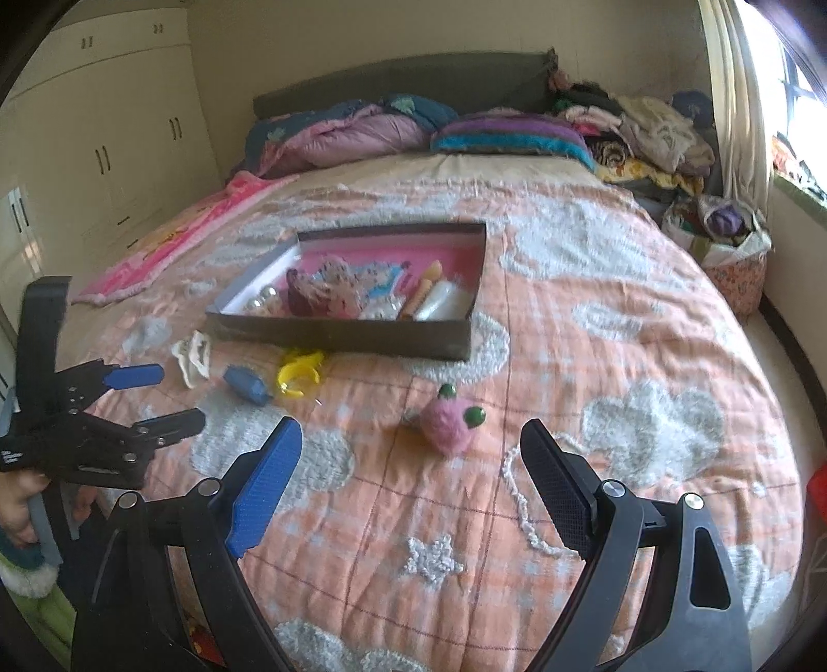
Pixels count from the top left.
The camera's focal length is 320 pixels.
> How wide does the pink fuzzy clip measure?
roughly 3.7 centimeters
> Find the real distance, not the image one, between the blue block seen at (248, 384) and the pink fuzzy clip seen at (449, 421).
I'd say 16.8 centimeters.
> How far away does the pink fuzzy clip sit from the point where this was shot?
I'd say 18.8 centimeters.
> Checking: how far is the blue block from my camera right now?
Maybe 23.9 centimeters.
